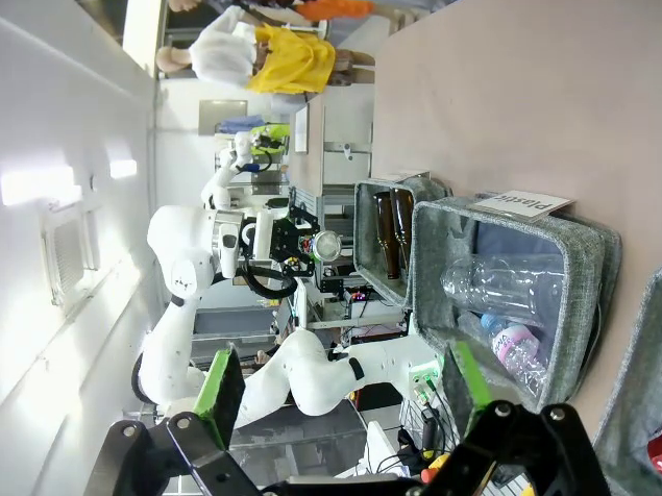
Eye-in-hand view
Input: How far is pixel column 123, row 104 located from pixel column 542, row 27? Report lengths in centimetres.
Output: That's roughly 430.6 centimetres.
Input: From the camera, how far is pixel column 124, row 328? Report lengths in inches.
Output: Its depth is about 135.2 inches.
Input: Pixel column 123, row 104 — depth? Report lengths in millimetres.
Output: Approximately 3562 millimetres.
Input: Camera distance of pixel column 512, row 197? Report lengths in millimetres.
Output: Roughly 441 millimetres.
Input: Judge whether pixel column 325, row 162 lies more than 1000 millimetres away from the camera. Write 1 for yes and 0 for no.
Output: 1
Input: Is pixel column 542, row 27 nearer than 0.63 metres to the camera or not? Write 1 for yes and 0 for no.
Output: 1
